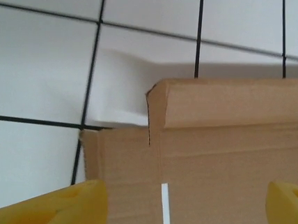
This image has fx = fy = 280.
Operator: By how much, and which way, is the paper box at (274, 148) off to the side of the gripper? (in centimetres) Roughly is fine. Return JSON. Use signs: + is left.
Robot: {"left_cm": -9}
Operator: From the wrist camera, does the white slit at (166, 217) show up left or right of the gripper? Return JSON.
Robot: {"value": "left"}
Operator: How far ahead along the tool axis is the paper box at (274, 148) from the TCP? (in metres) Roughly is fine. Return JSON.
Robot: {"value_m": 0.16}
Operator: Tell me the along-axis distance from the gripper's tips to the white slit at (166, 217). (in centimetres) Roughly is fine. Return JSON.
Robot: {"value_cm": 10}
